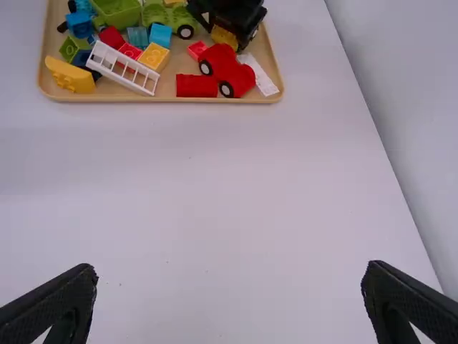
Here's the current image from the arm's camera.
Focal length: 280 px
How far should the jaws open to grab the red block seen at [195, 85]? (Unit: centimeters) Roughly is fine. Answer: 3
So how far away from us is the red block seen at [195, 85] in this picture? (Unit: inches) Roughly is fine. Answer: 17
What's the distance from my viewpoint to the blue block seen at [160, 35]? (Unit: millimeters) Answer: 451
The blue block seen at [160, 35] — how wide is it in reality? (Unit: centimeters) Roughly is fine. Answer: 3
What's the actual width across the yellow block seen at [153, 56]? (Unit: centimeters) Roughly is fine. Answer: 4
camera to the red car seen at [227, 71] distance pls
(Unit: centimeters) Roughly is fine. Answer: 45
